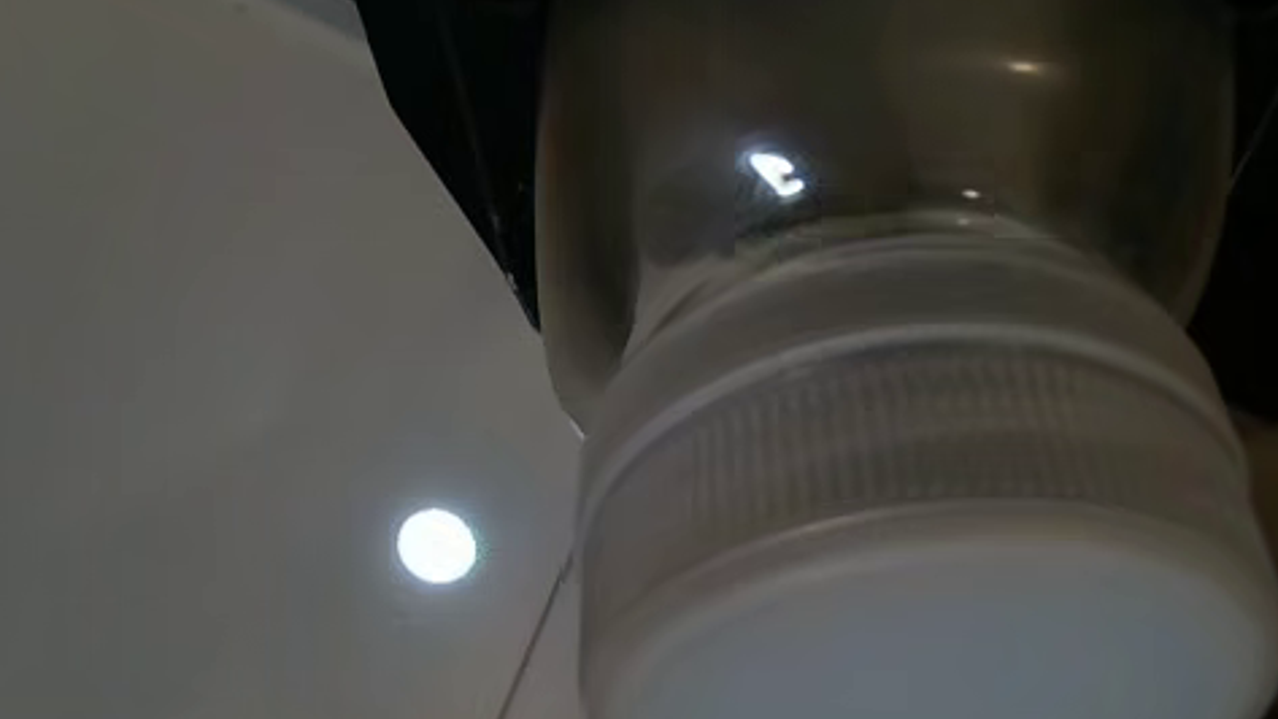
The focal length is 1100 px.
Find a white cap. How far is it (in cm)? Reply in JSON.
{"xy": [930, 582], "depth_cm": 5.9}
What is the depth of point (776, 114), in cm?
6.8
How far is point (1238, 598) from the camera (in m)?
0.06
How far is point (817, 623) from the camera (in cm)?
6.1
